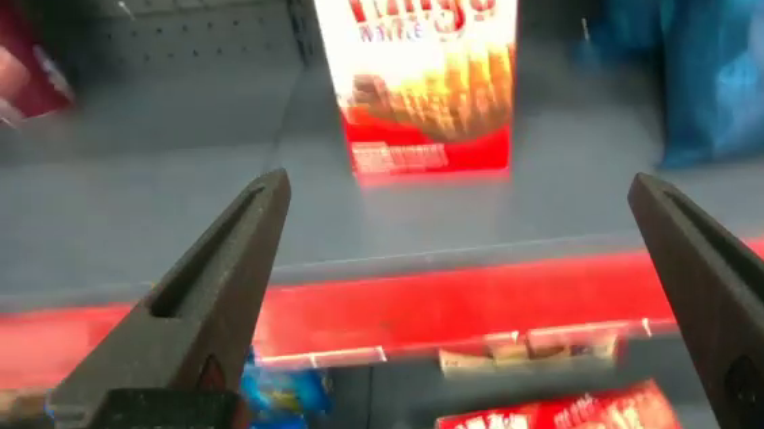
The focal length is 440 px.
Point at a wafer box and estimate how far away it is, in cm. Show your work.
Position in the image: (413, 64)
Opposite edges: (329, 69), (514, 69)
Apparent size = 514 − 329 = 185 px
Real size ≈ 9.8 cm
Depth = focal length × real size ÷ apparent size = 440 × 9.8 ÷ 185 = 23.3 cm
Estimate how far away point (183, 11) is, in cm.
41.1
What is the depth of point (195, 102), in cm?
39.0
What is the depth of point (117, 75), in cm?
44.1
